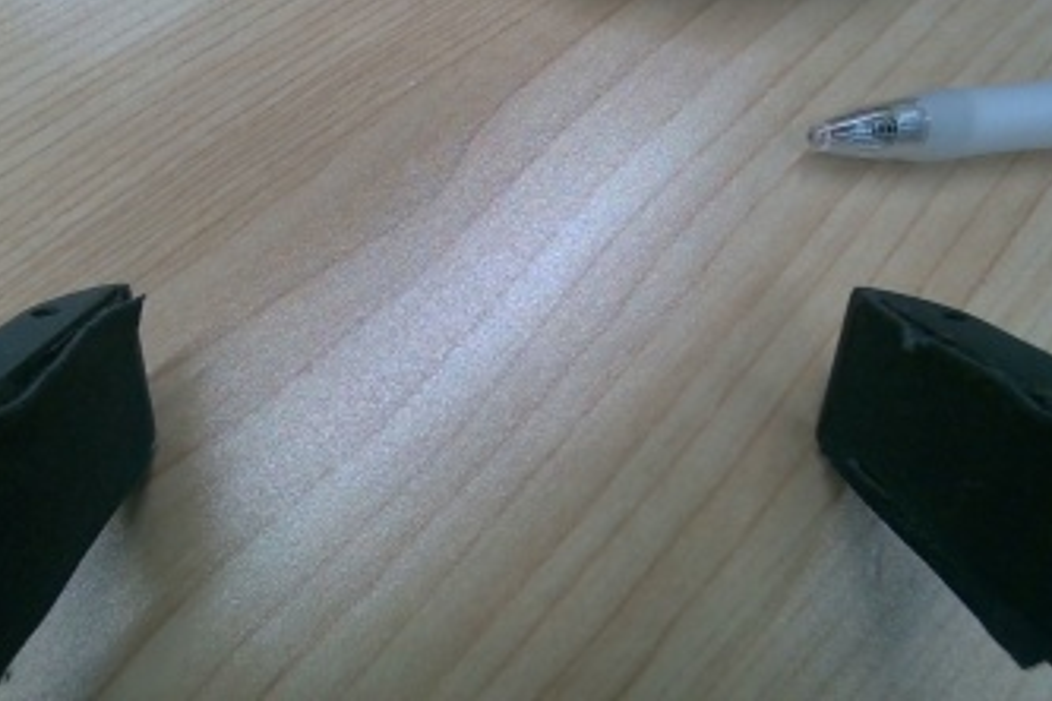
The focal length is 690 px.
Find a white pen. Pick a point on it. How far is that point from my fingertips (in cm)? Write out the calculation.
Where the fingertips would meet: pixel (500, 367), depth ≈ 11.4 cm
White pen: pixel (955, 124), depth ≈ 10.8 cm
Forward = object depth - fingertip depth = 10.8 - 11.4 = -0.6 cm
Right of the fingertips ≈ 7.2 cm
Down from the fingertips ≈ -3.9 cm
Distance = sqrt(forward^2 + right^2 + down^2) = sqrt((-0.6)^2 + 7.2^2 + (-3.9)^2) = 8.2 cm
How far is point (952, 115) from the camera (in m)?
0.11
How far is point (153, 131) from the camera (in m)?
0.12
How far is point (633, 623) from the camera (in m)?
0.09
